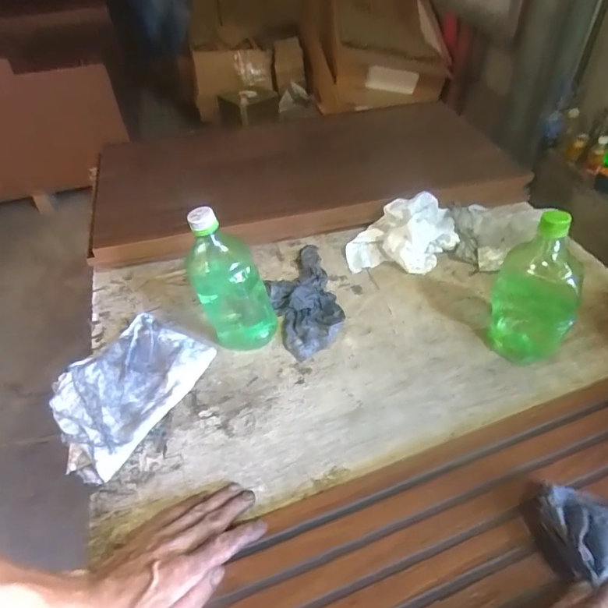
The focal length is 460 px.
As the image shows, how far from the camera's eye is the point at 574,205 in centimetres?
159.6

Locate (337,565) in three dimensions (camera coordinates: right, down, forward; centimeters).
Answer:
(3.1, 23.9, 42.3)

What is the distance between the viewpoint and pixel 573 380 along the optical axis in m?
0.569

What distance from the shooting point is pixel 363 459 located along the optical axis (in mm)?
511

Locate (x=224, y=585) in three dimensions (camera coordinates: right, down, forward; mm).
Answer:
(-72, 253, 415)

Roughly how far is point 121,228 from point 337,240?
34.8 centimetres

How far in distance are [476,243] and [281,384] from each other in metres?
0.409

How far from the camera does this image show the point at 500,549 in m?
0.429

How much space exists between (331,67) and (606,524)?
2082mm

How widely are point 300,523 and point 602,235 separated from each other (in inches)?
58.80

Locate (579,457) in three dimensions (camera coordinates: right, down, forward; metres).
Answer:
(0.292, 0.163, 0.489)

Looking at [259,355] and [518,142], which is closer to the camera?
[259,355]

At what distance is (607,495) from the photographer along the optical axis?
0.460 m

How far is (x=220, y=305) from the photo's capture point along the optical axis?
0.569 metres

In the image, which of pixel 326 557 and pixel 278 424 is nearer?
pixel 326 557

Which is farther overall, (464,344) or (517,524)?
(464,344)

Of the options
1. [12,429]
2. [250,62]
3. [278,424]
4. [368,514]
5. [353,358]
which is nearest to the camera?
[368,514]

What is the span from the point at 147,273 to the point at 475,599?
609 millimetres

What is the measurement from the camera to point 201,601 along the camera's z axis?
0.394m

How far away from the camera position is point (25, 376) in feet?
5.197

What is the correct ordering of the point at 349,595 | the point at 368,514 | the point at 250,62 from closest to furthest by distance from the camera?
the point at 349,595 < the point at 368,514 < the point at 250,62

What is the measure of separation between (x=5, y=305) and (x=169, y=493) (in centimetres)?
178.9

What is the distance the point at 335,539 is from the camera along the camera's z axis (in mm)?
438
